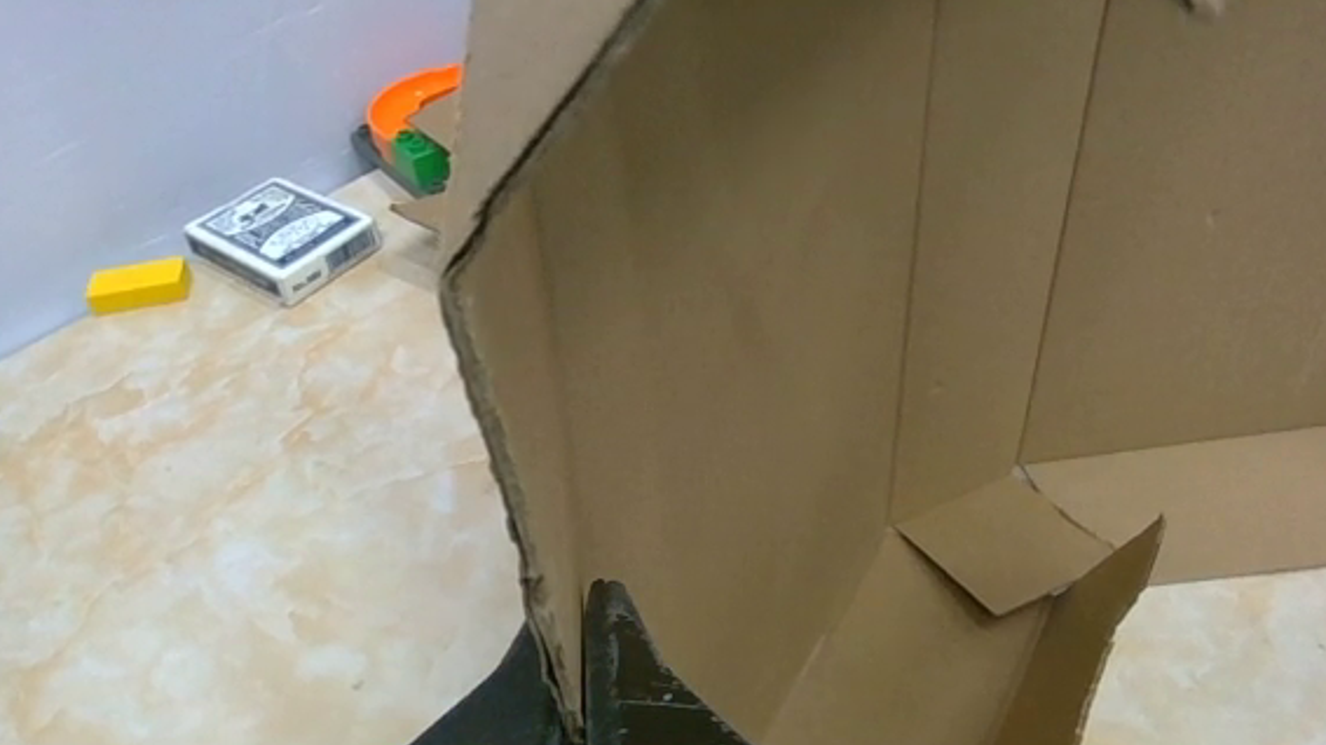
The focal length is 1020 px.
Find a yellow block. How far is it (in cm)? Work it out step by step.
Location: (137, 286)
Opposite edges: (86, 294), (188, 277)
Apparent size = sqrt((188 - 86)^2 + (294 - 277)^2) = 103 px
Physical size: about 5.4 cm
Depth = focal length * physical size / apparent size = 1020 * 5.4 / 103 = 53.5 cm
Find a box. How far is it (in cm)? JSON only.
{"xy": [282, 240], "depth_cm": 53.7}
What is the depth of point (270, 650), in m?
0.372
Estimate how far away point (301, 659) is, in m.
0.368
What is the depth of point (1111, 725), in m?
0.320
